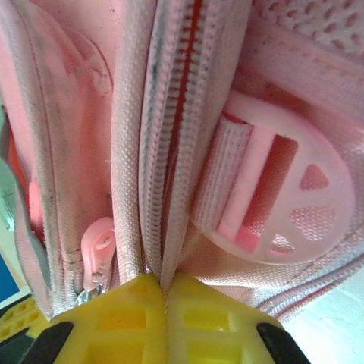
What's the distance from my viewpoint to the spot at x=149, y=135?
A) 4.2 centimetres
B) 7.6 centimetres
Answer:
B
What's the distance from my viewpoint to the spot at x=161, y=132?
A) 7.5 centimetres
B) 11.4 centimetres
C) 17.2 centimetres
Answer:
A
What's the distance from my viewpoint to the spot at x=324, y=308?
A) 16.5 centimetres
B) 10.7 centimetres
C) 7.0 centimetres
Answer:
A
